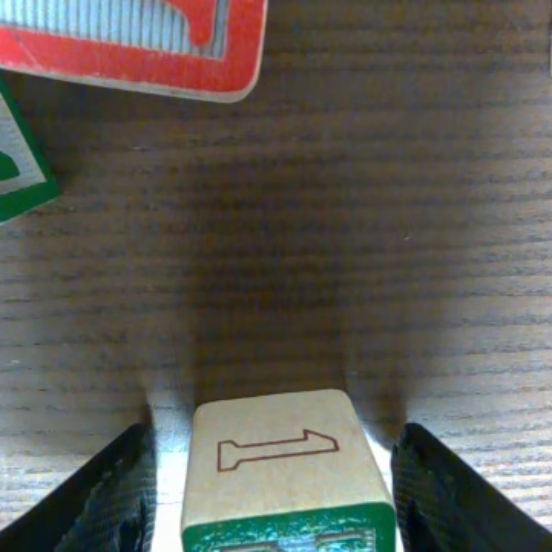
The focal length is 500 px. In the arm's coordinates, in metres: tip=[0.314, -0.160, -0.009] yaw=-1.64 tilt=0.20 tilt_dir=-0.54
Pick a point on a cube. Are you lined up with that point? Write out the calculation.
Cube: pixel (285, 489)
Where the gripper would land: (264, 445)
Offset right in the image: about 0.000 m
Offset up in the image: about 0.011 m (as if seen from straight overhead; perspective puts the point's pixel below the landing spot)
Image right, in the arm's axes = (cos(yaw), sin(yaw)) = (cos(-1.64), sin(-1.64)) = (-0.069, -0.998)
Image up, in the arm's axes = (-sin(yaw), cos(yaw)) = (0.998, -0.069)
Move = offset right * image right + offset up * image up = 0.000 * (-0.069, -0.998) + 0.011 * (0.998, -0.069) = (0.011, -0.001) m
New position = tip + move = (0.314, -0.160) + (0.011, -0.001) = (0.325, -0.161) m
Length of the move = sqrt(0.011^2 + (-0.001)^2) = 0.011 m
Lined up (within 0.02 m)? 0.011 < 0.02, so yes
